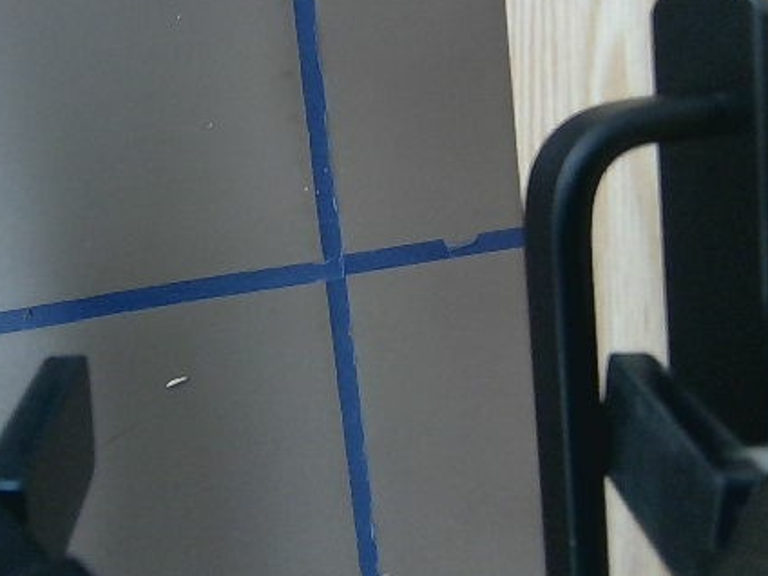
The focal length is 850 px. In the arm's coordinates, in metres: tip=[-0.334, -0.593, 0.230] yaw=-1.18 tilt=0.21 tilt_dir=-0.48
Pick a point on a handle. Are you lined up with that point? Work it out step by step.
Handle: pixel (556, 341)
Where the gripper would land: (238, 224)
Offset right in the image ≈ 0.028 m
Offset up in the image ≈ 0.013 m (measured parallel to the ground, though from here the point appears below the landing spot)
Image right, in the arm's axes = (cos(yaw), sin(yaw)) = (cos(-1.18), sin(-1.18)) = (0.381, -0.925)
Image up, in the arm's axes = (-sin(yaw), cos(yaw)) = (0.925, 0.381)
Move = offset right × image right + offset up × image up = 0.028 × (0.381, -0.925) + 0.013 × (0.925, 0.381) = (0.023, -0.021) m
New position = tip + move = (-0.334, -0.593) + (0.023, -0.021) = (-0.311, -0.614) m
Length of the move = √(0.023² + (-0.021)²) = 0.031 m
Lined up (within 0.02 m)? 0.031 ≥ 0.02, so no
